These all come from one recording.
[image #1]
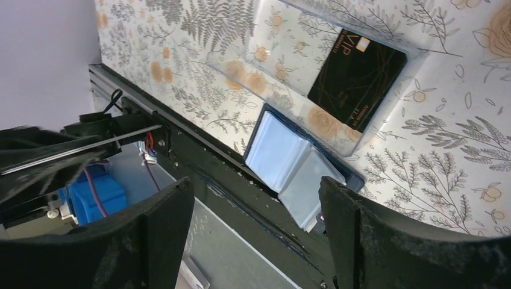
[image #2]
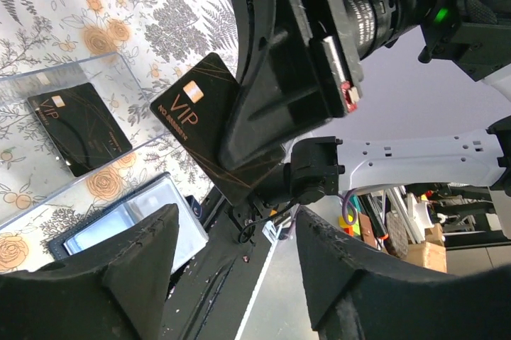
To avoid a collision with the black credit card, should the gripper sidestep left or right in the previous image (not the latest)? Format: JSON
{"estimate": "left"}
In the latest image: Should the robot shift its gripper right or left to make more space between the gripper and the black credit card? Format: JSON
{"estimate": "right"}
